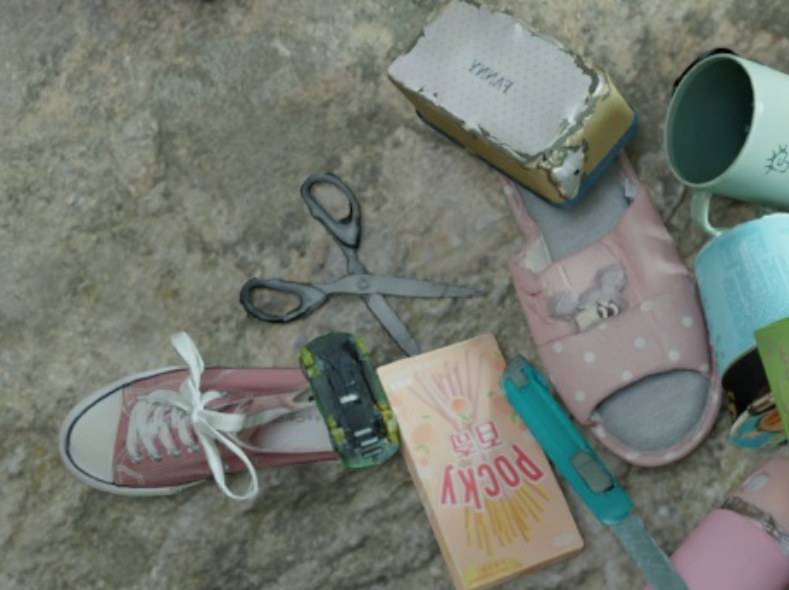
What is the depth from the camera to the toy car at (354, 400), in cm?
100.9
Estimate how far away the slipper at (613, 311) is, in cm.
103.8
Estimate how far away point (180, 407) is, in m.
1.007
